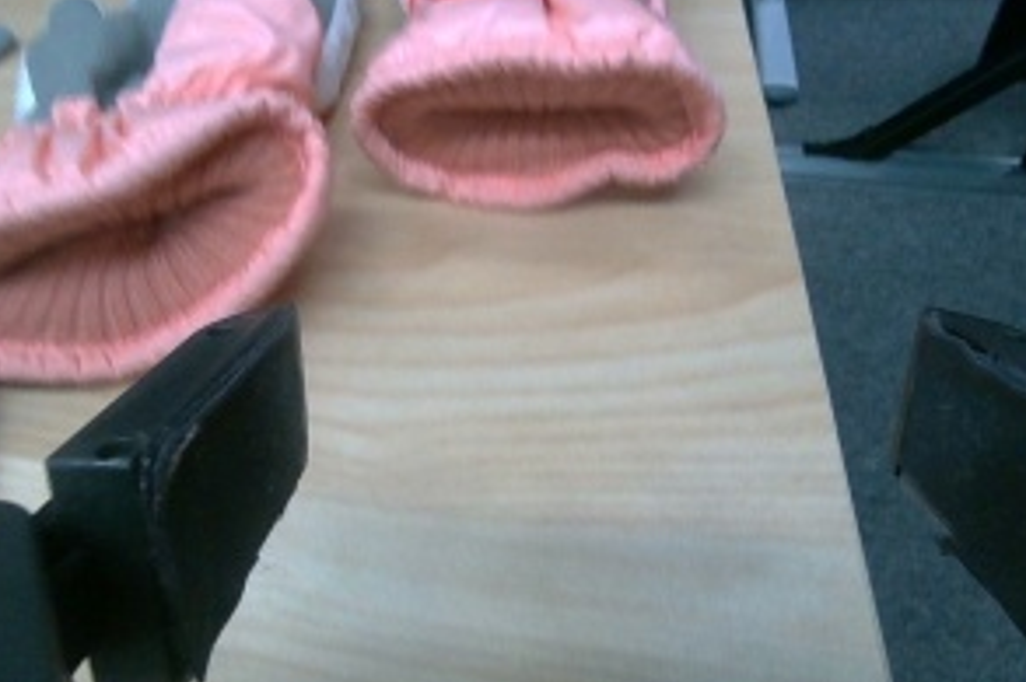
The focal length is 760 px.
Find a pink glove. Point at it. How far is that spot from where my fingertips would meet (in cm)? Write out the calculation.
Where the fingertips would meet: at (583, 372), depth: about 11.2 cm
Pink glove: at (537, 96), depth: about 20.0 cm
Ahead = object depth - fingertip depth = 20.0 - 11.2 = 8.8 cm
Right of the fingertips: about -0.5 cm
Down from the fingertips: about -6.6 cm
Distance = sqrt(ahead^2 + right^2 + down^2) = sqrt(8.8^2 + (-0.5)^2 + (-6.6)^2) = 11.0 cm
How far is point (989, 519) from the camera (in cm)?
7.9
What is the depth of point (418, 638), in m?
0.14
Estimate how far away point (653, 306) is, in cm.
19.6
